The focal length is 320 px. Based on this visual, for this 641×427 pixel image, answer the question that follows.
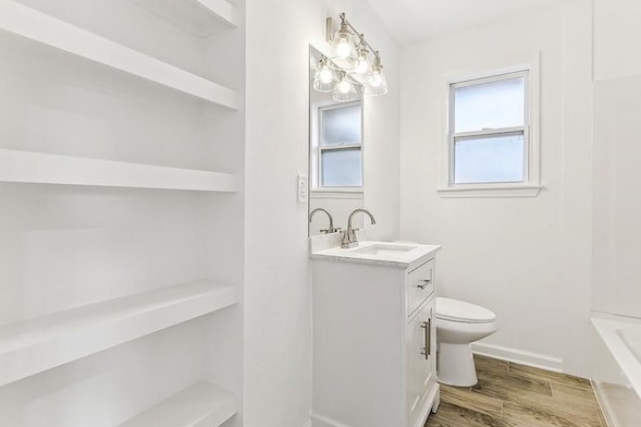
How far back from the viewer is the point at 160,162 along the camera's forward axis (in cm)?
111

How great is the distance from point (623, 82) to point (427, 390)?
224 cm

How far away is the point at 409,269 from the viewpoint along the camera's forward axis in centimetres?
141

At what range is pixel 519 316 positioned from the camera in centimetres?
234

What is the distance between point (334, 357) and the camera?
1541 mm

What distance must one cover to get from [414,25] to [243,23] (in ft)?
6.01

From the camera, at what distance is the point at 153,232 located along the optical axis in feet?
3.61

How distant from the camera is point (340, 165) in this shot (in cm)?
187

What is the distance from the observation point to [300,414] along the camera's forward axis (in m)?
1.53

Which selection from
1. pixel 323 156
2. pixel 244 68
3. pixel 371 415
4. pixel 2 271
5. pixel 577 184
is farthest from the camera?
pixel 577 184

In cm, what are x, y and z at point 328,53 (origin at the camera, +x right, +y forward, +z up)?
(4, 172, 86)

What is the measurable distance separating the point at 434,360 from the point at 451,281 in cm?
93

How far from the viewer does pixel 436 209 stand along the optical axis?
8.68 ft

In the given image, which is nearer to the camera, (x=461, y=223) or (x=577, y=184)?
(x=577, y=184)

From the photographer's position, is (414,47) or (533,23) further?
(414,47)

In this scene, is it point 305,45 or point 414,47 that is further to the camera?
point 414,47

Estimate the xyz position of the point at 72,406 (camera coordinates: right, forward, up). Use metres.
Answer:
(-0.67, 0.90, -0.52)

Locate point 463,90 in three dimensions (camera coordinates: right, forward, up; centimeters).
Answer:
(120, 264, 103)

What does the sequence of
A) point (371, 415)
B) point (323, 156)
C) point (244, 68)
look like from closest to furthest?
1. point (244, 68)
2. point (371, 415)
3. point (323, 156)

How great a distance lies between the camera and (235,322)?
1.19 meters

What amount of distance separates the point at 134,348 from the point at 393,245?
1.40m

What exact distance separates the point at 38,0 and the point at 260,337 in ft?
4.01

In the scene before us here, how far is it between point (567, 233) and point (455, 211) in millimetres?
752
